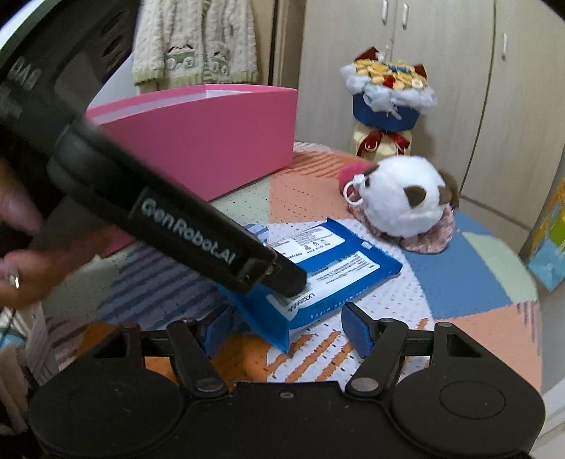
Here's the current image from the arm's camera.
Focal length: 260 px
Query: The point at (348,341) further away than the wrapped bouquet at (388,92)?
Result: no
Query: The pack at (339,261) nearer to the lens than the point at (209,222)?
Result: no
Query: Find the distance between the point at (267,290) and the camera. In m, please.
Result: 0.153
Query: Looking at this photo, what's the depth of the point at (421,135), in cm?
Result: 77.0
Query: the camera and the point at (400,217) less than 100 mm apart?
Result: no
